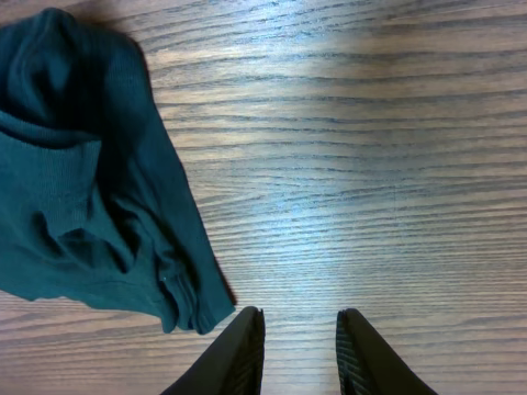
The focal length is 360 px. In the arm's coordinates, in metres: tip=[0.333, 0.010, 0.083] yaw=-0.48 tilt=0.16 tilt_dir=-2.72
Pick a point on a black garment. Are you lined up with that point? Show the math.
Black garment: pixel (76, 223)
Going straight down, the gripper lands at: (318, 169)
Gap right in the picture ≈ -0.109 m
Gap up in the picture ≈ -0.016 m
Picture right, in the arm's axes = (cos(yaw), sin(yaw)) = (cos(-0.48), sin(-0.48)) = (0.887, -0.462)
Picture up, in the arm's axes = (-sin(yaw), cos(yaw)) = (0.462, 0.887)
Move = gap right · picture right + gap up · picture up = -0.109 · (0.887, -0.462) + (-0.016) · (0.462, 0.887) = (-0.104, 0.036) m
Target = tip + move = (0.333, 0.010) + (-0.104, 0.036) = (0.229, 0.046) m
Distance to move = √((-0.104)² + 0.036²) = 0.110 m
Lined up (within 0.02 m)? 0.110 ≥ 0.02, so no
